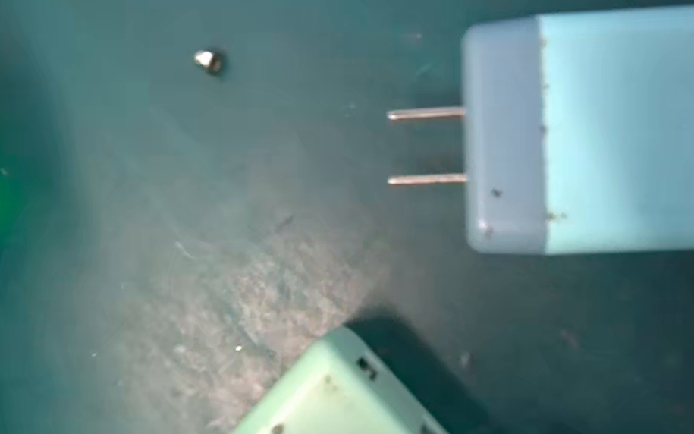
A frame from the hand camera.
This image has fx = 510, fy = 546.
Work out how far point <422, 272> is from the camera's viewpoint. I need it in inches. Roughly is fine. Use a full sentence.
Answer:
Point <422, 272> is at a depth of 5 inches.
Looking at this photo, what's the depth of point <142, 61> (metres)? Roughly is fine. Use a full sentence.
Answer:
Along the camera's viewing axis, point <142, 61> is 0.14 metres out.
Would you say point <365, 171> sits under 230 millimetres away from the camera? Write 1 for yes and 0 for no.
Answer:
1
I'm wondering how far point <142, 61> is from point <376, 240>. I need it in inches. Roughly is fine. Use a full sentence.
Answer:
Taking depth into account, point <376, 240> and point <142, 61> are 3 inches apart.
